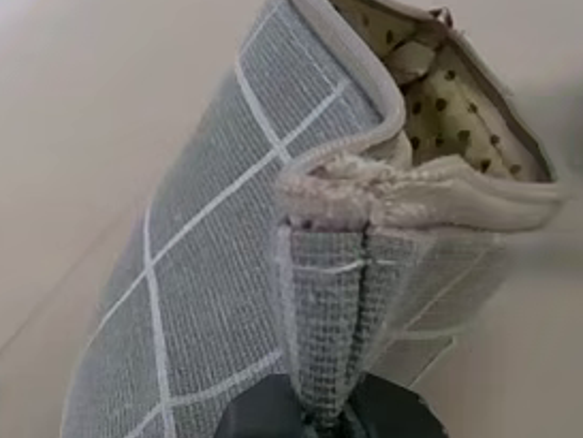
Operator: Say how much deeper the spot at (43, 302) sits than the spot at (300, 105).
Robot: 9.8 centimeters farther.
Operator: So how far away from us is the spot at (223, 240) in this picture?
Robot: Roughly 14.3 centimeters from the viewpoint.
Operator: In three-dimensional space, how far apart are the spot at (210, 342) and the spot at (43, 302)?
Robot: Approximately 13.1 centimeters.
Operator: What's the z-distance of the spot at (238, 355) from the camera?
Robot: Looks like 11.5 centimeters.
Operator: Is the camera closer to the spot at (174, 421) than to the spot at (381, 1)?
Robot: yes
